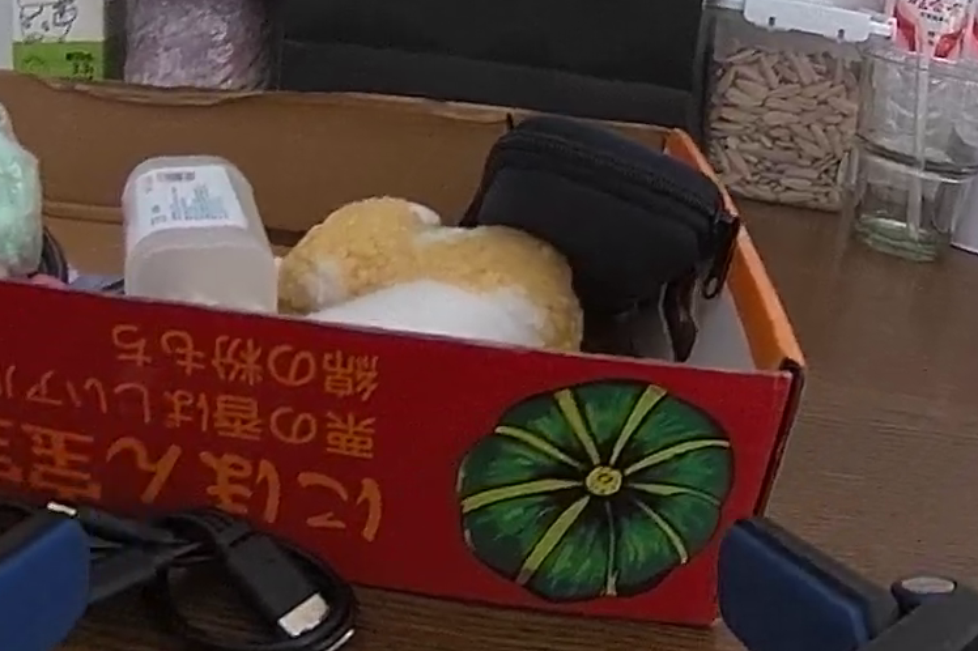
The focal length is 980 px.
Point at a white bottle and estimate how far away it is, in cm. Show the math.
Location: (195, 230)
Edges: (124, 235), (266, 235)
Apparent span = 266 - 124 = 142 px
True span ≈ 4.0 cm
Depth = focal length · true span / apparent span = 980 · 4.0 / 142 = 27.6 cm
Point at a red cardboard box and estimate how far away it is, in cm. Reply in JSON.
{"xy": [170, 408], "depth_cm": 21.1}
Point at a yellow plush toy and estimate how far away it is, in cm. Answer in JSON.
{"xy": [432, 263], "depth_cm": 27.8}
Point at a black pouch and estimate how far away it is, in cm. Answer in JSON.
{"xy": [602, 199], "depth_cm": 26.5}
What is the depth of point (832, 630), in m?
0.094
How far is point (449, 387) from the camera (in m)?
0.198
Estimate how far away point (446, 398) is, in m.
0.199
